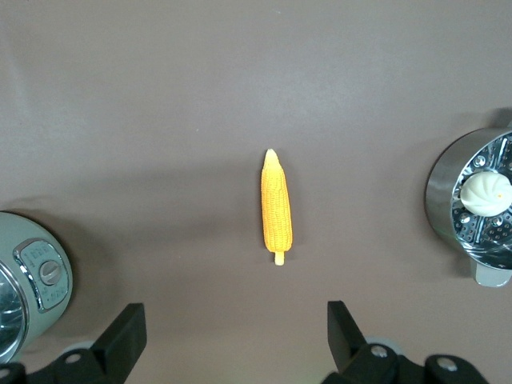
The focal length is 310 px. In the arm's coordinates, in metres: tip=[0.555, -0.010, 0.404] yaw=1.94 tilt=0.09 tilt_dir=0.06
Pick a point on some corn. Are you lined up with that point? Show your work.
Corn: pixel (278, 235)
Spot straight below the gripper: (255, 181)
Error right in the picture ≈ 0.038 m
Error up in the picture ≈ -0.090 m
Picture right, in the arm's axes = (cos(yaw), sin(yaw)) = (cos(1.94), sin(1.94)) = (-0.361, 0.933)
Picture up, in the arm's axes = (-sin(yaw), cos(yaw)) = (-0.933, -0.361)
Move = error right × picture right + error up × picture up = 0.038 × (-0.361, 0.933) + (-0.090) × (-0.933, -0.361) = (0.070, 0.068) m
Target = tip + move = (0.555, -0.010) + (0.070, 0.068) = (0.625, 0.058) m
Length of the move = √(0.070² + 0.068²) = 0.098 m
Lined up (within 0.02 m)? 0.098 ≥ 0.02, so no
